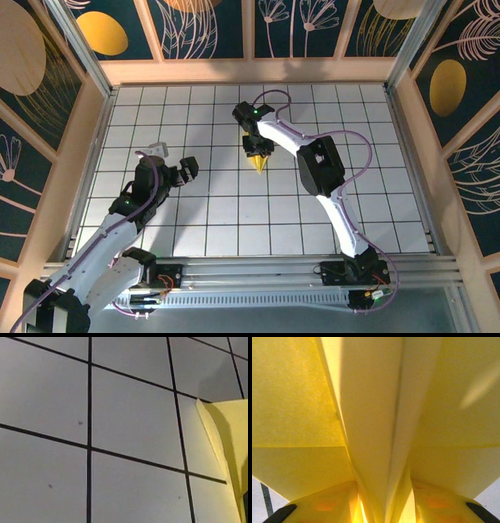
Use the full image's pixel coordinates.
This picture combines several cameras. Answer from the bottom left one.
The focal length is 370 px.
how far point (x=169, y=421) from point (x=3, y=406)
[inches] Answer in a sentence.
The distance separating point (x=169, y=421) and point (x=3, y=406) is roughly 6.7 in.
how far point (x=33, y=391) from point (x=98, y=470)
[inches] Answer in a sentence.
The distance separating point (x=33, y=391) and point (x=98, y=470) is roughly 3.5 in.
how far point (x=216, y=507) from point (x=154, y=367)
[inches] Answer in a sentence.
The distance separating point (x=216, y=507) and point (x=154, y=367) is roughly 6.5 in.
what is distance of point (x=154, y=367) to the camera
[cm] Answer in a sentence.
Point (x=154, y=367) sits 42.2 cm from the camera.
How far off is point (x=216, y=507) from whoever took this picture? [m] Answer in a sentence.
From where the picture was taken, point (x=216, y=507) is about 0.351 m away.
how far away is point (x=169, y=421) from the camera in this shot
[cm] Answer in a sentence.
The z-distance from the camera to point (x=169, y=421) is 38.5 cm.
